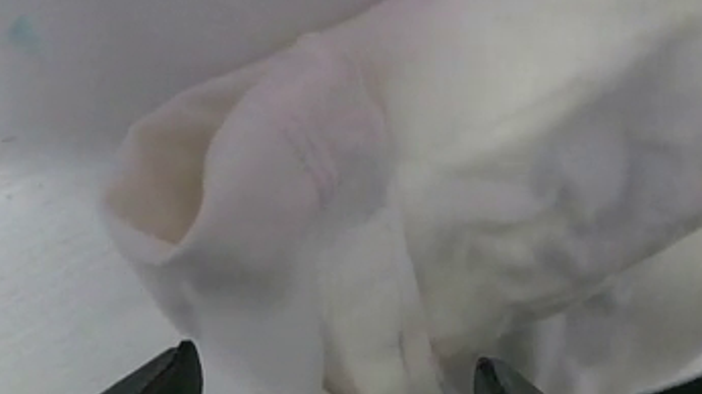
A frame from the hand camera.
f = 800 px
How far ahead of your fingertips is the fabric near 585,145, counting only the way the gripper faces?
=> 8.5 cm
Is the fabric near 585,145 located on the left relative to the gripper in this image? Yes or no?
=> no
